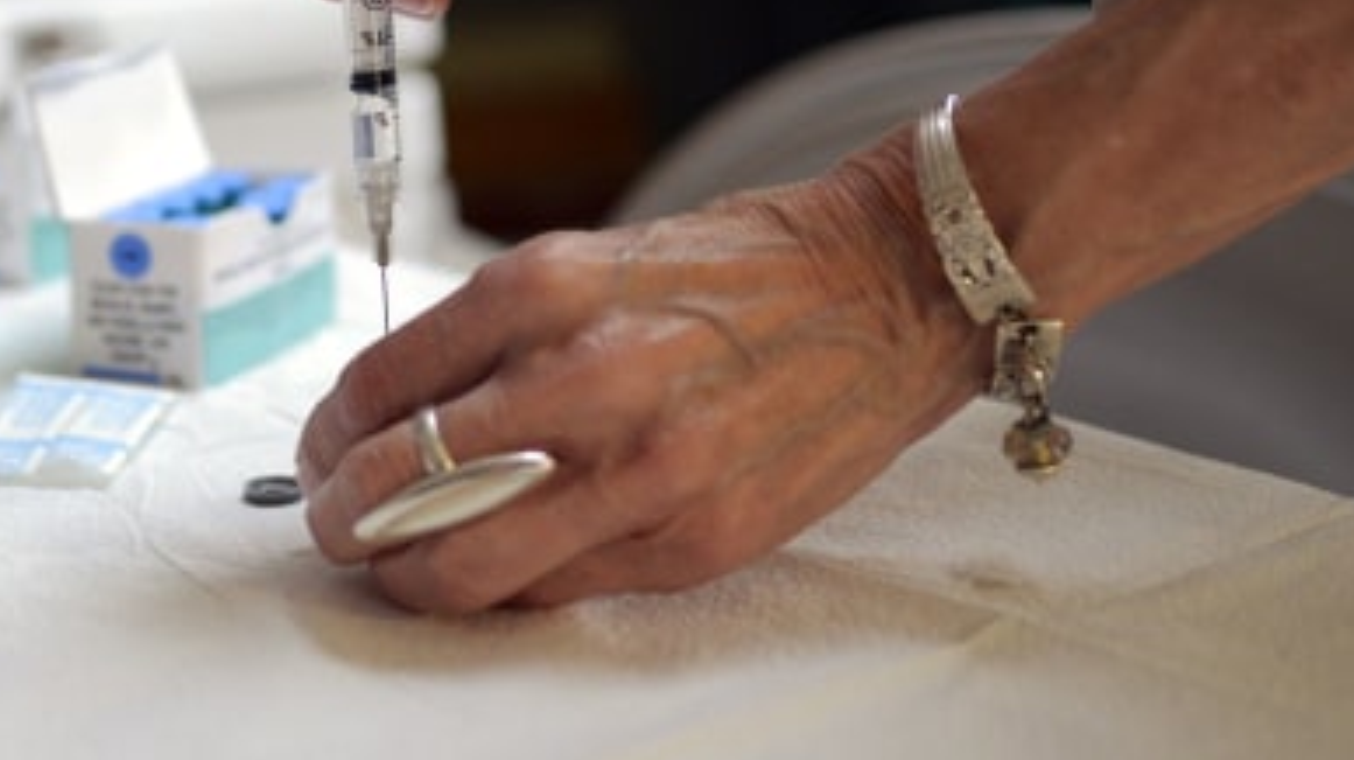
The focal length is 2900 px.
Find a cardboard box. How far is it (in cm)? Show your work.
Pixel: (173, 229)
Edges: (57, 68), (267, 358)
Apparent size = √((267 − 57)² + (358 − 68)²) = 358 px
True size ≈ 8.4 cm
Distance = focal length × true size / apparent size = 2900 × 8.4 / 358 = 68.0 cm
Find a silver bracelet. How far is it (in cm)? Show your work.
Pixel: (991, 295)
Edges: (925, 117), (1054, 471)
Apparent size = √((1054 − 925)² + (471 − 117)²) = 377 px
True size ≈ 6.8 cm
Distance = focal length × true size / apparent size = 2900 × 6.8 / 377 = 52.3 cm
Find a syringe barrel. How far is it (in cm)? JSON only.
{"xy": [372, 61], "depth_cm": 61.6}
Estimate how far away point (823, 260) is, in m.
0.529
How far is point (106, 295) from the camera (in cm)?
66.3
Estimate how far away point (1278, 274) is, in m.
0.753
